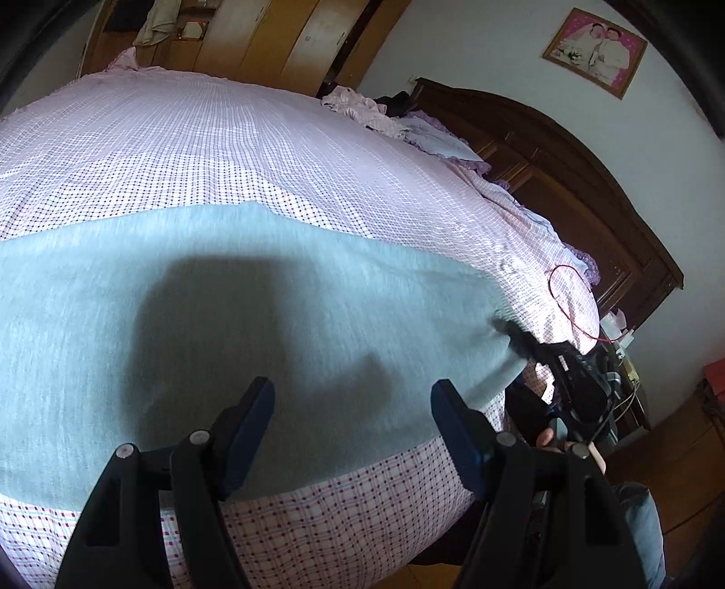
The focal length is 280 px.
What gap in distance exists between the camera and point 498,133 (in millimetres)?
1148

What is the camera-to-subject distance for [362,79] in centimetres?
210.7

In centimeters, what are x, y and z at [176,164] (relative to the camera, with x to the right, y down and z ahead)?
(-19.3, -15.7, 23.1)

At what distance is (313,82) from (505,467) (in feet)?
9.539

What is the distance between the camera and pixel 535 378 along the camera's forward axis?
28.4 centimetres

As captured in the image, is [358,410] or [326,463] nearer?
[326,463]

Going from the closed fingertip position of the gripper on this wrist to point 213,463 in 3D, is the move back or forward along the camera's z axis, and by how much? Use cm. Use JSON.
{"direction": "back", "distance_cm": 6.8}

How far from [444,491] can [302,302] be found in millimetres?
163

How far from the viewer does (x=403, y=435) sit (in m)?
0.157

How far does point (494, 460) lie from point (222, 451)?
8.3 centimetres

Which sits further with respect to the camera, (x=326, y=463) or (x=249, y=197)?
(x=249, y=197)

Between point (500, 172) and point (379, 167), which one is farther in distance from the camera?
point (500, 172)

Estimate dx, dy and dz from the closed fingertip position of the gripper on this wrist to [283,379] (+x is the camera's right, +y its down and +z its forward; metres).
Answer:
(-0.037, 0.004, 0.013)

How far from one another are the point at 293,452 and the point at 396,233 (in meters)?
0.282

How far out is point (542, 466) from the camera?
0.211 ft

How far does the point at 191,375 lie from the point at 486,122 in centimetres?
175.5

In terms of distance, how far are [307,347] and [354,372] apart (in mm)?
33

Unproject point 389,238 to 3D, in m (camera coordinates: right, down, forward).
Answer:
(0.042, -0.080, 0.316)

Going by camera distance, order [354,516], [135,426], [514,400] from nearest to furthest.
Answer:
[135,426], [354,516], [514,400]

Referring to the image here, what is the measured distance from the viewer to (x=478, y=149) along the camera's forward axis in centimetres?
123.5

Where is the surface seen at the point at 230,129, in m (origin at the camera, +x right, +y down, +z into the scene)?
(-0.205, -0.300, 0.364)

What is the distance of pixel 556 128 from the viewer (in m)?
0.876

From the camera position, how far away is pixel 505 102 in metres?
1.071

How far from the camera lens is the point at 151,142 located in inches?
9.50

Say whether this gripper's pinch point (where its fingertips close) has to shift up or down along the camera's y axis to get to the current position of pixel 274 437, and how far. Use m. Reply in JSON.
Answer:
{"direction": "down", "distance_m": 0.028}

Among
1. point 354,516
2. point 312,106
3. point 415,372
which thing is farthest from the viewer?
point 312,106

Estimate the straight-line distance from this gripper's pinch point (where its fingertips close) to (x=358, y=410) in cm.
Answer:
3.4
